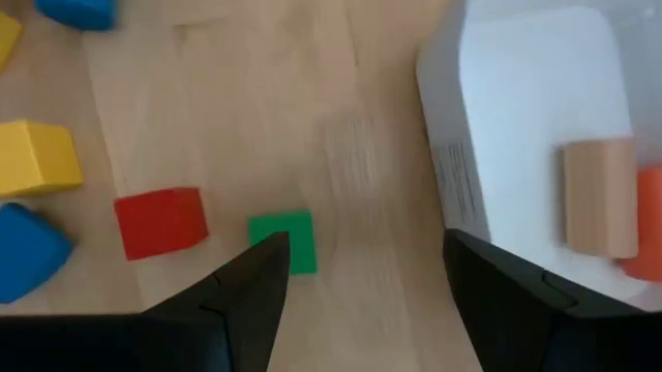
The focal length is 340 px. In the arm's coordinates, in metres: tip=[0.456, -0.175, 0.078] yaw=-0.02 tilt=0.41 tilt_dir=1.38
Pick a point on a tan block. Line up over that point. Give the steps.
Tan block: at (599, 196)
Spot straight below the gripper: (340, 228)
Error right in the picture ≈ 0.130 m
Error up in the picture ≈ 0.018 m
Picture right, in the arm's axes = (cos(yaw), sin(yaw)) = (cos(-0.02), sin(-0.02)) = (1.000, -0.020)
Picture up, in the arm's axes = (-sin(yaw), cos(yaw)) = (0.020, 1.000)
Move = error right × picture right + error up × picture up = 0.130 × (1.000, -0.020) + 0.018 × (0.020, 1.000) = (0.130, 0.015) m
Target = tip + move = (0.456, -0.175) + (0.130, 0.015) = (0.586, -0.160) m
Distance to move = √(0.130² + 0.015²) = 0.131 m
Lined up to begin with (within 0.02 m)? 0.131 ≥ 0.02, so no
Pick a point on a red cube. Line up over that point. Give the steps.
Red cube: at (160, 221)
Spot straight below the gripper: (340, 228)
Error right in the picture ≈ -0.085 m
Error up in the picture ≈ 0.005 m
Picture right, in the arm's axes = (cos(yaw), sin(yaw)) = (cos(-0.02), sin(-0.02)) = (1.000, -0.020)
Picture up, in the arm's axes = (-sin(yaw), cos(yaw)) = (0.020, 1.000)
Move = error right × picture right + error up × picture up = -0.085 × (1.000, -0.020) + 0.005 × (0.020, 1.000) = (-0.085, 0.007) m
Target = tip + move = (0.456, -0.175) + (-0.085, 0.007) = (0.371, -0.168) m
Distance to move = √((-0.085)² + 0.007²) = 0.085 m
Lined up to begin with (within 0.02 m)? 0.085 ≥ 0.02, so no
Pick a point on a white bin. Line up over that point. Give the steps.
White bin: at (528, 123)
Spot straight below the gripper: (340, 228)
Error right in the picture ≈ 0.109 m
Error up in the picture ≈ 0.061 m
Picture right, in the arm's axes = (cos(yaw), sin(yaw)) = (cos(-0.02), sin(-0.02)) = (1.000, -0.020)
Picture up, in the arm's axes = (-sin(yaw), cos(yaw)) = (0.020, 1.000)
Move = error right × picture right + error up × picture up = 0.109 × (1.000, -0.020) + 0.061 × (0.020, 1.000) = (0.110, 0.059) m
Target = tip + move = (0.456, -0.175) + (0.110, 0.059) = (0.566, -0.116) m
Distance to move = √(0.110² + 0.059²) = 0.125 m
Lined up to begin with (within 0.02 m)? 0.125 ≥ 0.02, so no
